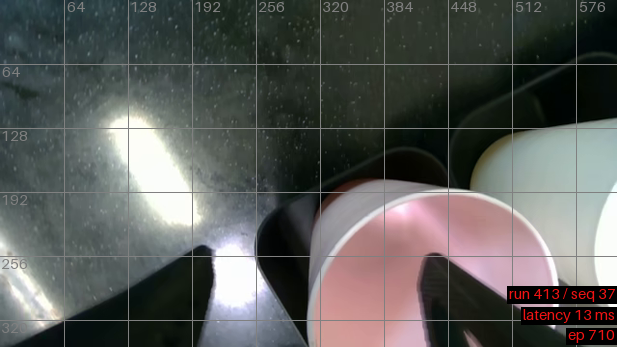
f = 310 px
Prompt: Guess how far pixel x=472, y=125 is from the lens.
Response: 165 mm

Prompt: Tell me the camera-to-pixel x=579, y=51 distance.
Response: 168 mm

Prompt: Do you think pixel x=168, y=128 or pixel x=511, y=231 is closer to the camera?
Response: Pixel x=511, y=231

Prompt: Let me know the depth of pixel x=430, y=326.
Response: 92 mm

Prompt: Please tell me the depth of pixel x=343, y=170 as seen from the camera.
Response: 168 mm

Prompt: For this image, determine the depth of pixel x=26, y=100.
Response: 151 mm

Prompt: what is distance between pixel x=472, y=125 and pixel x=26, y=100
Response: 226 mm

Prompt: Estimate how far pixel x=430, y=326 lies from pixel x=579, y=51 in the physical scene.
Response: 176 mm

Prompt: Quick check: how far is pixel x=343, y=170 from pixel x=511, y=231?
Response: 86 mm

